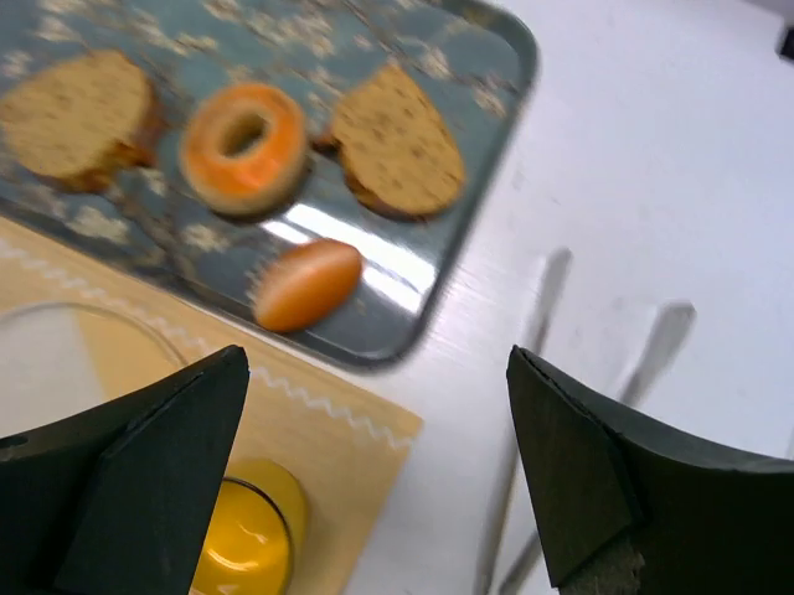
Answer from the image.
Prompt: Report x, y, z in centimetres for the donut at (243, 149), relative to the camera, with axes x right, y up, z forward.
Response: (-11.0, 11.2, 34.7)

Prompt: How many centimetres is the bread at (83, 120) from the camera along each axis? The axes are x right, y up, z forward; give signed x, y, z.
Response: (-22.9, 13.4, 35.0)

